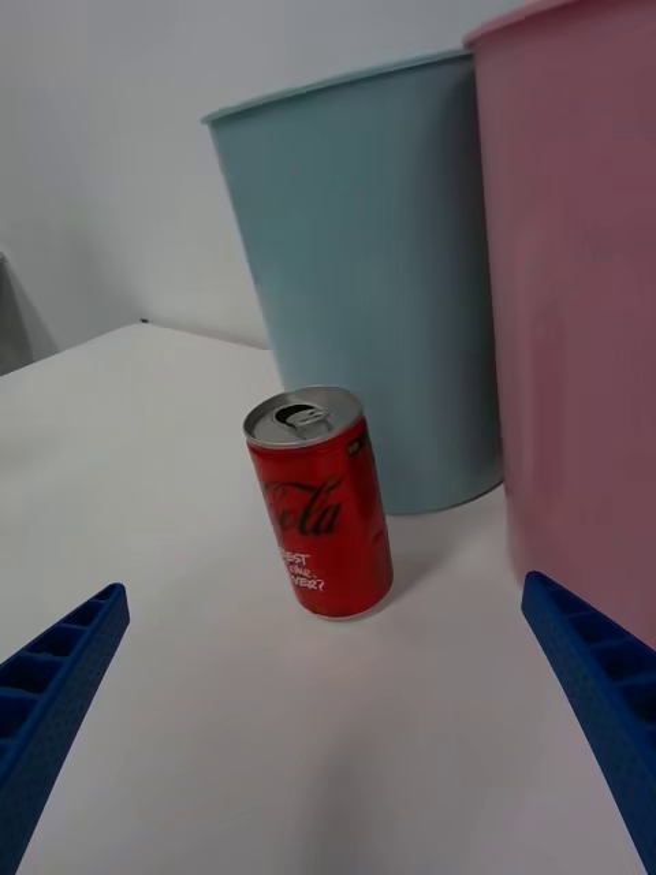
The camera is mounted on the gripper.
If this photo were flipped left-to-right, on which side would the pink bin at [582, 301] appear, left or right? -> Left.
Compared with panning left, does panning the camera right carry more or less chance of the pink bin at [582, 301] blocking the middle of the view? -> More.
